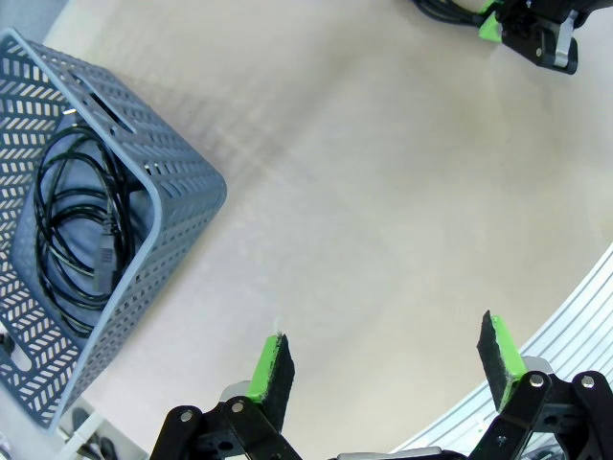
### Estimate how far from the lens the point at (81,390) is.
25.7 centimetres.

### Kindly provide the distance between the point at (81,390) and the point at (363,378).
27.3 centimetres.

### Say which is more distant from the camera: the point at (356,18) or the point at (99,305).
The point at (99,305).

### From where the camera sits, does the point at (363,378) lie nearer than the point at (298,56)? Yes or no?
No.

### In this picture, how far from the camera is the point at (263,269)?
29.7 centimetres.

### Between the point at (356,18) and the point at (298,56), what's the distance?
5.8 centimetres.

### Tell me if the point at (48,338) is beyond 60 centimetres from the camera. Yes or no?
No.

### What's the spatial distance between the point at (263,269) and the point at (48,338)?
28.5 centimetres.

